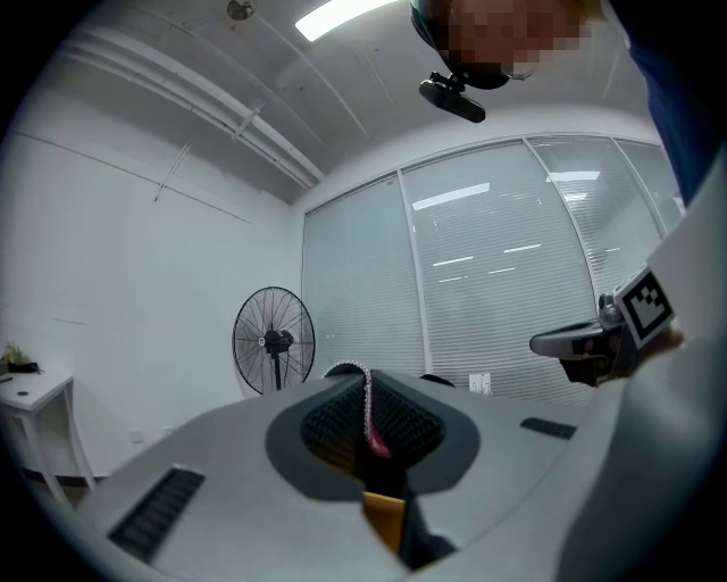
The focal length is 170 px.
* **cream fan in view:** No.
